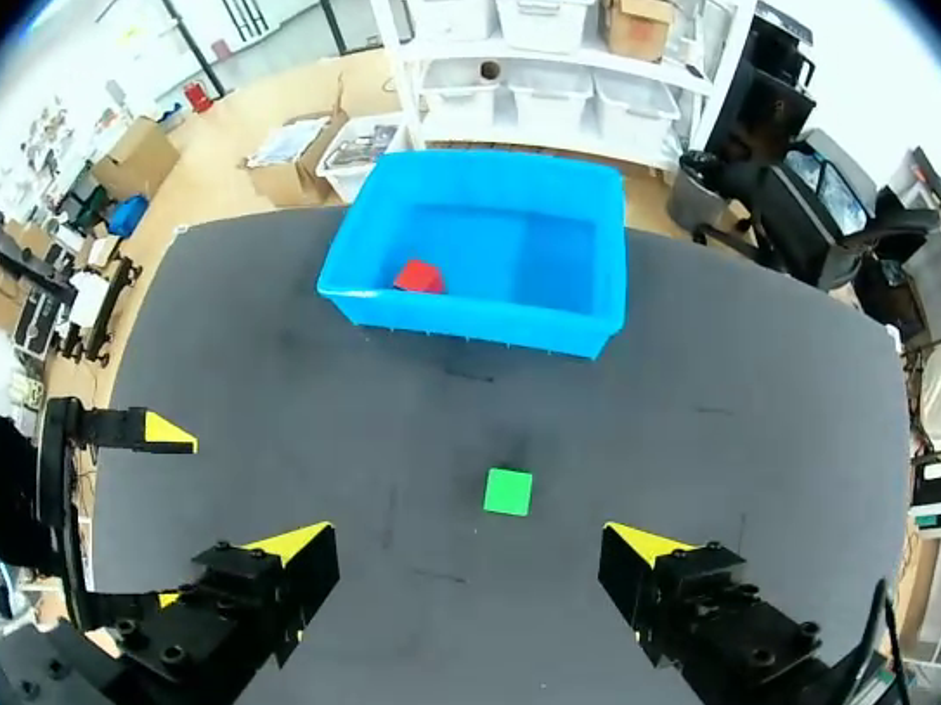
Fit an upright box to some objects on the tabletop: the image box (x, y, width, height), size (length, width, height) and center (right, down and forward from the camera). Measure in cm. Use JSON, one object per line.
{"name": "blue plastic bin", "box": [317, 151, 310, 208], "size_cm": [22.8, 17.5, 7.0], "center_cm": [0.7, -9.6, 30.1]}

